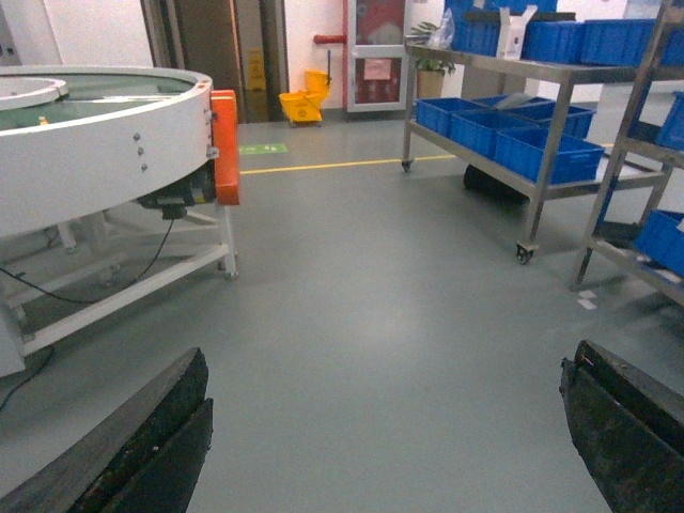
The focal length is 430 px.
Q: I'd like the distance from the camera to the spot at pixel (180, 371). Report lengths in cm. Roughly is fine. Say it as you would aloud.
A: Nine centimetres
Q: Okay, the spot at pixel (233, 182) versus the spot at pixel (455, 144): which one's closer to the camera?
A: The spot at pixel (233, 182)
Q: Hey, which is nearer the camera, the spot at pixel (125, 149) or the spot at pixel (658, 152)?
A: The spot at pixel (125, 149)
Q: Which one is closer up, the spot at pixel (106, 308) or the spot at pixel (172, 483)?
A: The spot at pixel (172, 483)
